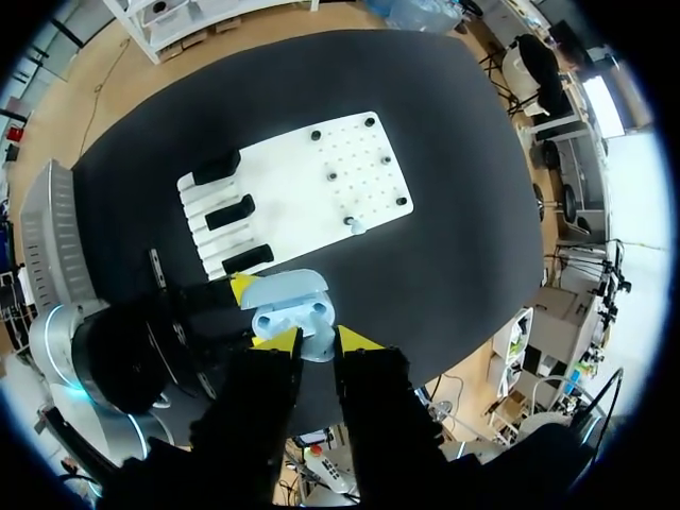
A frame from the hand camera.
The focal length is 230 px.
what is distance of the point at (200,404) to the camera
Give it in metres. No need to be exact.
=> Roughly 0.28 metres.
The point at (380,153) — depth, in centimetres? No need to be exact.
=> The point at (380,153) sits about 29 centimetres away.
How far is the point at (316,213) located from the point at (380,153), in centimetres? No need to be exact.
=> It's about 12 centimetres.
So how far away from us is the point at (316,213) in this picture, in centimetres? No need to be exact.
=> 28 centimetres.
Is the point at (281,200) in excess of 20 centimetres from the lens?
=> yes
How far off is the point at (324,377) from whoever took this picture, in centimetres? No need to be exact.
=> Close to 31 centimetres.
